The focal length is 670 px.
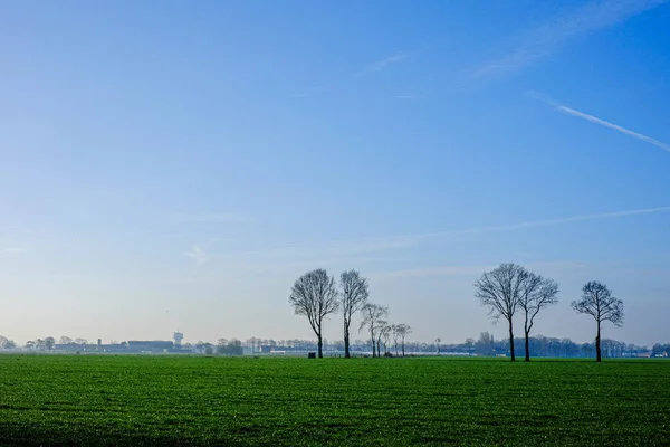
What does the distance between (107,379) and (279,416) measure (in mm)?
22679

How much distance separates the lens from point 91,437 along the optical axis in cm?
2053

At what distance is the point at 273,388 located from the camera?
129 feet

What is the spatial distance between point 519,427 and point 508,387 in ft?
60.4

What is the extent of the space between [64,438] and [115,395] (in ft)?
45.1

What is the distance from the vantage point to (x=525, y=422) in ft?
82.9

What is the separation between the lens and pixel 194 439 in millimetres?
20562

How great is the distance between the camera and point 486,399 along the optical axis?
1321 inches

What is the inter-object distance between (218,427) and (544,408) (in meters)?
15.0

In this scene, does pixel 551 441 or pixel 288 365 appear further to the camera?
pixel 288 365

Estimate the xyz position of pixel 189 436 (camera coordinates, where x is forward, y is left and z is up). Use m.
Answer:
(21.09, 4.56, -6.66)

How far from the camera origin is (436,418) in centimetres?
2602

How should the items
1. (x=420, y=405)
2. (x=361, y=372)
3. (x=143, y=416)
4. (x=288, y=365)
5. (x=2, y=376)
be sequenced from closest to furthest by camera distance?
(x=143, y=416), (x=420, y=405), (x=2, y=376), (x=361, y=372), (x=288, y=365)

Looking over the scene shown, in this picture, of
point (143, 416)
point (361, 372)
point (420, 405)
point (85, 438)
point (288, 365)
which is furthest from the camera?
point (288, 365)

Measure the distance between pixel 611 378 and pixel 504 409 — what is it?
94.1 feet

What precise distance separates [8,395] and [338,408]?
53.4 feet

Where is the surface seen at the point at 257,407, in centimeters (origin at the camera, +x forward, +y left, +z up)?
(2902, 334, -791)

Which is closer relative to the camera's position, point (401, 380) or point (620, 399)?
point (620, 399)

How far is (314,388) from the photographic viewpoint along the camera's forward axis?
131ft

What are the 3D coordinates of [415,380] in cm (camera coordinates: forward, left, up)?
(4666, -561, -1087)

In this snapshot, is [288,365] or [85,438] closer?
[85,438]

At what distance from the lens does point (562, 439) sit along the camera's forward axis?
21.6m

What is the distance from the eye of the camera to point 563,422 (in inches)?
998
